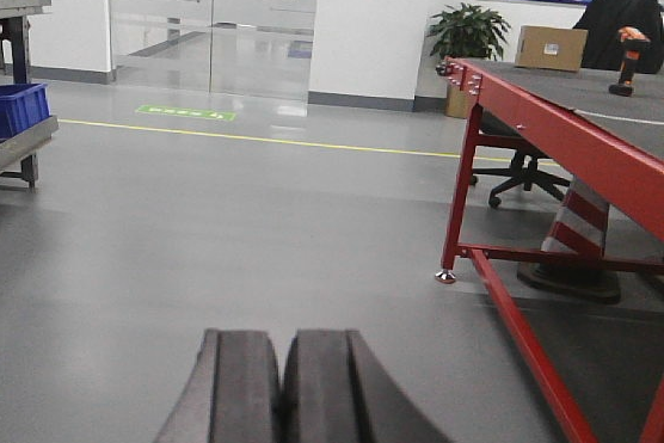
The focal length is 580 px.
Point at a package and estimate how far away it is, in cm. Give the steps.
Position in the image: (546, 47)
Endpoints: (517, 45), (581, 50)
Size in pixels = √((581 − 517)² + (50 − 45)²) = 64 px
Actual size ≈ 24.0 cm
Distance = focal length × actual size / size in pixels = 580 × 24.0 / 64 = 217.5 cm
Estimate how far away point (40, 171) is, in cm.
301.9
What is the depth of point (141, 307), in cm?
188.8
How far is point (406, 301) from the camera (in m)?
2.031
